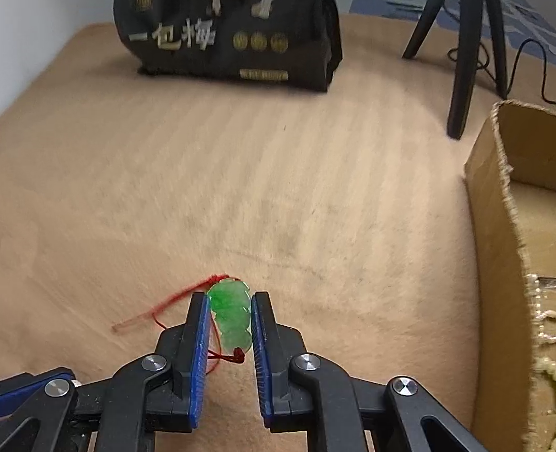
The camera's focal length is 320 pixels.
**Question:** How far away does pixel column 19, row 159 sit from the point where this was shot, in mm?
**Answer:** 262mm

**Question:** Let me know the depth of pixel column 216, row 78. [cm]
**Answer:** 29.4cm

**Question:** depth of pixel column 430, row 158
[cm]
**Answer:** 21.4cm

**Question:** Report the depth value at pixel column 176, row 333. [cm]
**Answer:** 9.5cm

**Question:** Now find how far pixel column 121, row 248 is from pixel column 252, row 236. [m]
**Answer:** 0.088m

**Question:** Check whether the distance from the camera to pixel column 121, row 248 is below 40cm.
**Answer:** Yes

